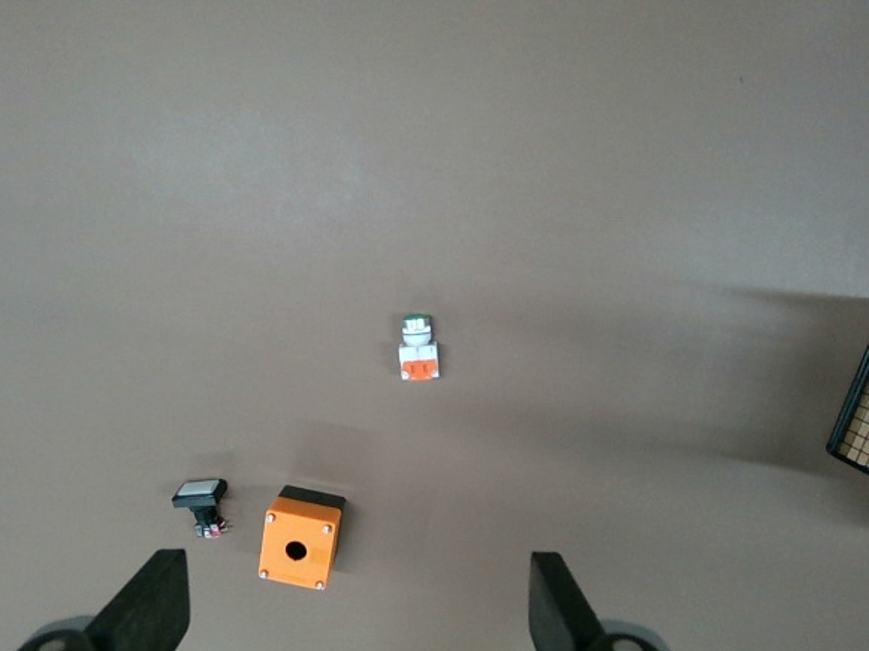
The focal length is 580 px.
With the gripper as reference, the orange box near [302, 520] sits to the left.
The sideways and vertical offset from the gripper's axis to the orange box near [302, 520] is 8.3cm left and 12.8cm down.
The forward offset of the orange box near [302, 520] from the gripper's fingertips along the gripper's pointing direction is 40.5cm.
